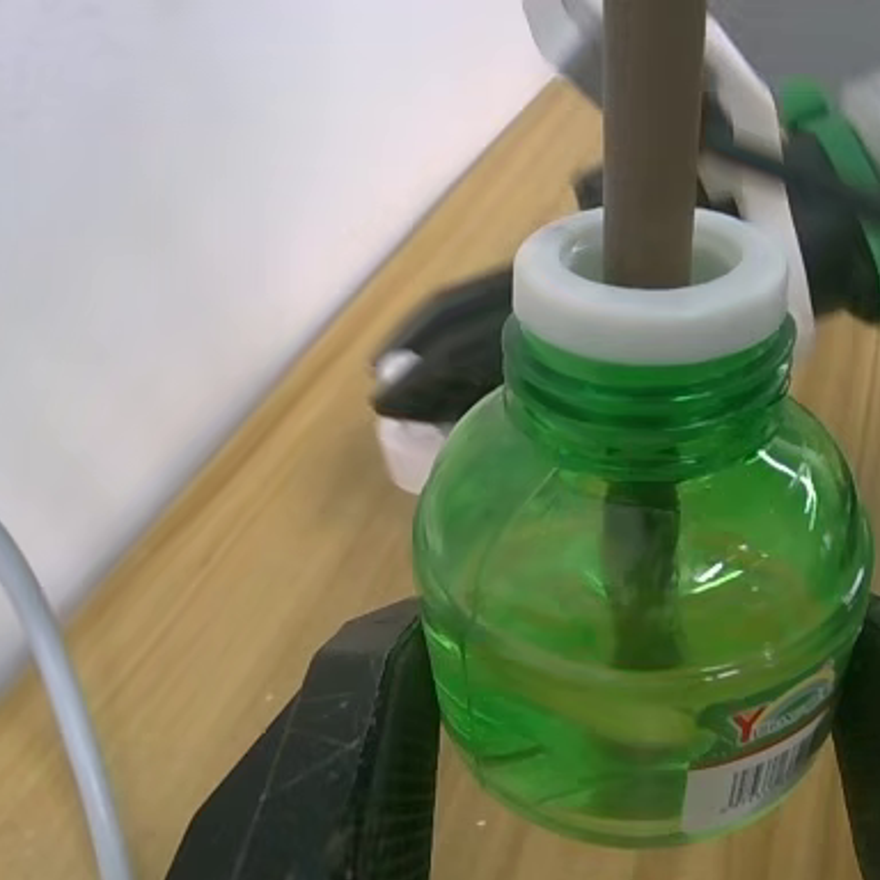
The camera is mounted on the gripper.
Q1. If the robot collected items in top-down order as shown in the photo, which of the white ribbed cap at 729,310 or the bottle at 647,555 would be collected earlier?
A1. The white ribbed cap.

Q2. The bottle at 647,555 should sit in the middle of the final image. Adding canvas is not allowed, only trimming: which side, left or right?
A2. Left.

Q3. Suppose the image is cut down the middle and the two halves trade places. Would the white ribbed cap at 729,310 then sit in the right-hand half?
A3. No.

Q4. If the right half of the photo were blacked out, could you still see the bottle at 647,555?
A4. No.

